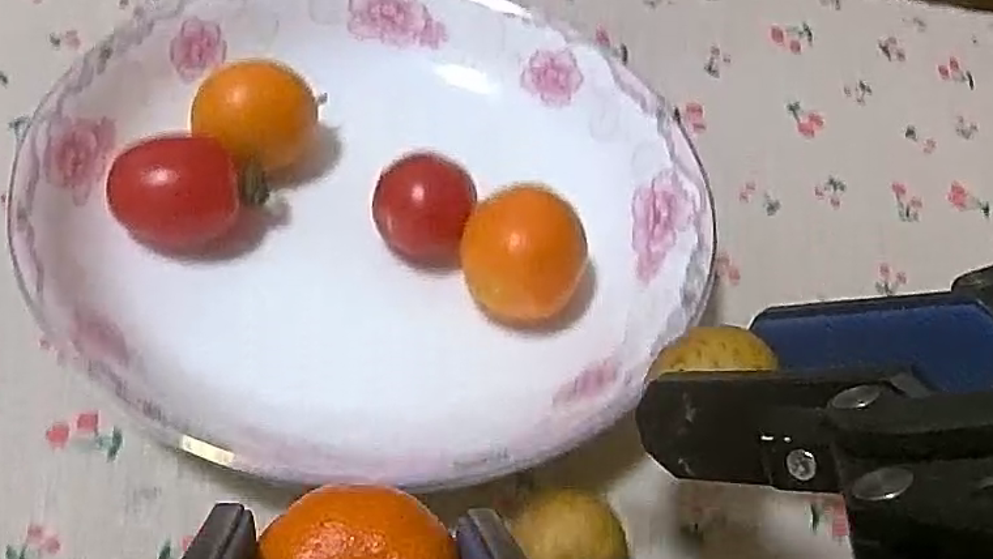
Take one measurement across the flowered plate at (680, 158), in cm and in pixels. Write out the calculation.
Real size ≈ 18.1 cm
Edges: (6, 226), (715, 233)
Size in the image = √((715 - 6)² + (233 - 226)²) = 709 px
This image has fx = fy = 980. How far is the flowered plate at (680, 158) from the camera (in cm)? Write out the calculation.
Depth = focal length · real size / size in the image = 980 · 18.1 / 709 = 25.0 cm
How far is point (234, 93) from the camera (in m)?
0.266
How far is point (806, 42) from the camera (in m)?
0.345
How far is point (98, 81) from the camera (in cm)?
27.4
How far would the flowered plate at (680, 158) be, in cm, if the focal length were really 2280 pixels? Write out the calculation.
Depth = focal length · real size / size in the image = 2280 · 18.1 / 709 = 58.2 cm
